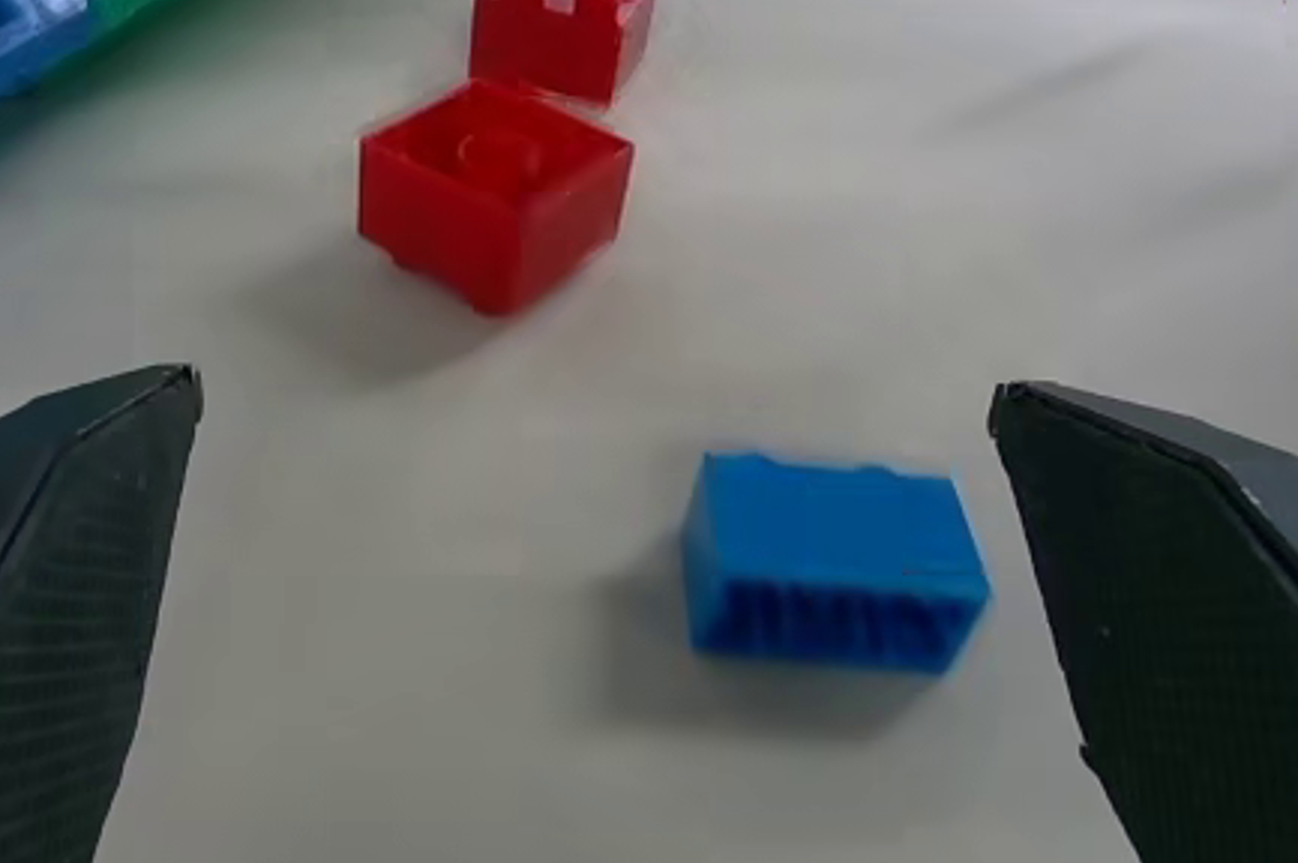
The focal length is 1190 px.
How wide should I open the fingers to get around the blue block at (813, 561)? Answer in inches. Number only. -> 0.9
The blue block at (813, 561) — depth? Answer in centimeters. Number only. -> 13.7
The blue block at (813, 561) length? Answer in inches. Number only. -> 1.4
